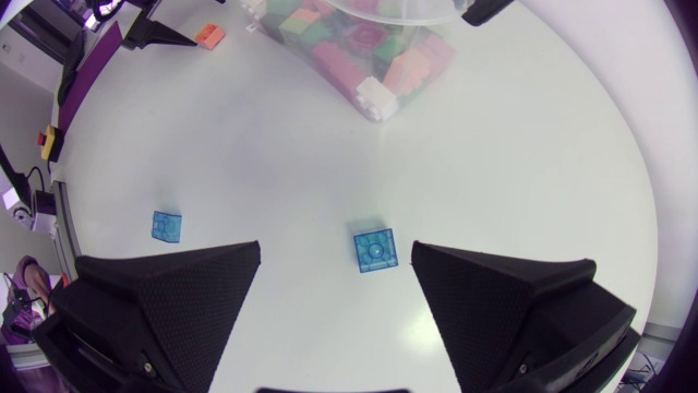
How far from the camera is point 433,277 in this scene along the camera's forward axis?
8.4 centimetres

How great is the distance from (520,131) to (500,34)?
152 mm

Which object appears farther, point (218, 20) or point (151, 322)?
point (218, 20)

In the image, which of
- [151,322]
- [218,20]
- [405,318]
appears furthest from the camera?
[218,20]

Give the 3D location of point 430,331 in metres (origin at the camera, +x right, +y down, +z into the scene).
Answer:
(0.086, 0.139, 0.194)

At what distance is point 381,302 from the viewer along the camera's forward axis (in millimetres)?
204

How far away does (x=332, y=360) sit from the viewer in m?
0.197

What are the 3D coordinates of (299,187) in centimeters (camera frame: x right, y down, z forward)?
(-3.7, 0.3, 23.1)

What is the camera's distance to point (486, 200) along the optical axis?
0.210 metres

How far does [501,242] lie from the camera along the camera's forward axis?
20.1 centimetres

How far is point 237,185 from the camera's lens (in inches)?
9.37

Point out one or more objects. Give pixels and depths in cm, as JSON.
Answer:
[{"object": "translucent blue brick", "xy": [374, 248], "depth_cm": 19.2}]

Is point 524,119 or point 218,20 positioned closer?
point 524,119

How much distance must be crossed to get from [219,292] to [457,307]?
0.078 metres

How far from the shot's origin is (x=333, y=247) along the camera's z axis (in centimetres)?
21.8

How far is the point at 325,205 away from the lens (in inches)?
8.87

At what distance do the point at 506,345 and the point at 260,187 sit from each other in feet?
0.756

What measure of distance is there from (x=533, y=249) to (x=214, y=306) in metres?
0.277
